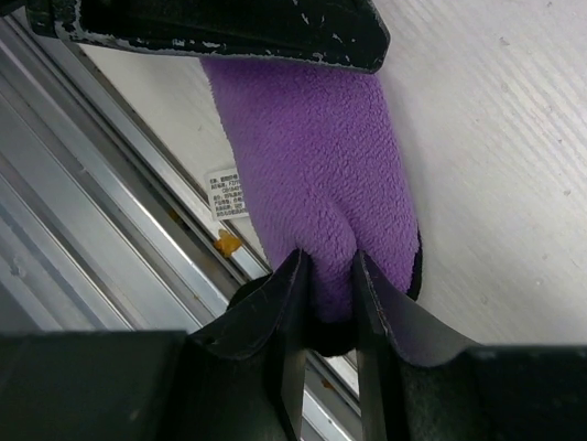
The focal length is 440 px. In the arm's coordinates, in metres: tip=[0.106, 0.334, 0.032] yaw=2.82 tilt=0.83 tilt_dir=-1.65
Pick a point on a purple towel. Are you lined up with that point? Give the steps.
Purple towel: at (307, 129)
Spot straight below the gripper: (330, 260)
Gap right in the picture ≈ -0.004 m
Gap up in the picture ≈ 0.044 m
Picture right, in the arm's axes = (cos(yaw), sin(yaw)) = (cos(2.82), sin(2.82)) = (-0.949, 0.316)
Picture up, in the arm's axes = (-sin(yaw), cos(yaw)) = (-0.316, -0.949)
Move = gap right × picture right + gap up × picture up = -0.004 × (-0.949, 0.316) + 0.044 × (-0.316, -0.949) = (-0.010, -0.043) m
New position = tip + move = (0.106, 0.334) + (-0.010, -0.043) = (0.096, 0.291) m
Distance to move = √((-0.010)² + (-0.043)²) = 0.044 m
Lined up (within 0.02 m)? 0.044 ≥ 0.02, so no
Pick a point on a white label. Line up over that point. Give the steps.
White label: at (224, 190)
Spot straight below the gripper: (330, 260)
Gap right in the picture ≈ -0.053 m
Gap up in the picture ≈ 0.022 m
Picture right, in the arm's axes = (cos(yaw), sin(yaw)) = (cos(2.82), sin(2.82)) = (-0.949, 0.316)
Picture up, in the arm's axes = (-sin(yaw), cos(yaw)) = (-0.316, -0.949)
Move = gap right × picture right + gap up × picture up = -0.053 × (-0.949, 0.316) + 0.022 × (-0.316, -0.949) = (0.043, -0.038) m
New position = tip + move = (0.106, 0.334) + (0.043, -0.038) = (0.149, 0.296) m
Distance to move = √(0.043² + (-0.038)²) = 0.057 m
Lined up before the move (within 0.02 m)? 0.057 ≥ 0.02, so no
